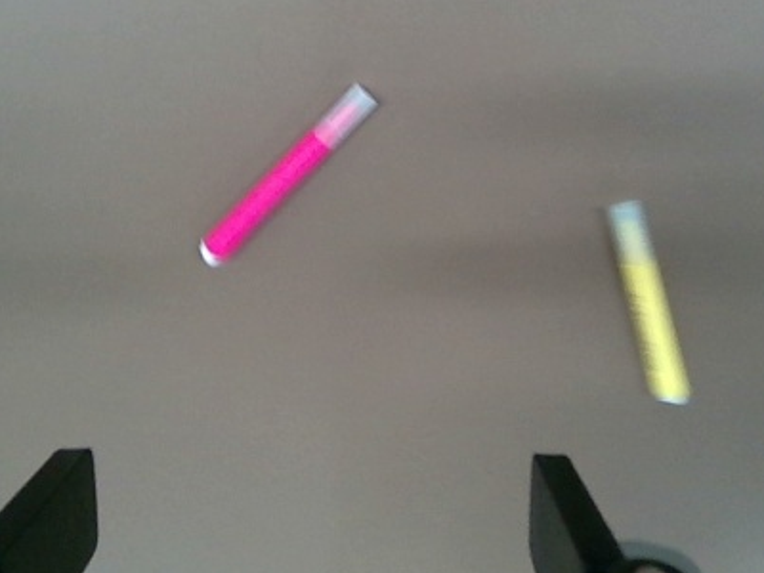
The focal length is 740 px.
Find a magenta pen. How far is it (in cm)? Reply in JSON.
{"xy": [287, 176], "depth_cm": 41.7}
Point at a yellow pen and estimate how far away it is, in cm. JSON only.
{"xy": [646, 304], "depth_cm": 43.9}
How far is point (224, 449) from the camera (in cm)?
47.8
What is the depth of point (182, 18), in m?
0.399
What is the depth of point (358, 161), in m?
0.421
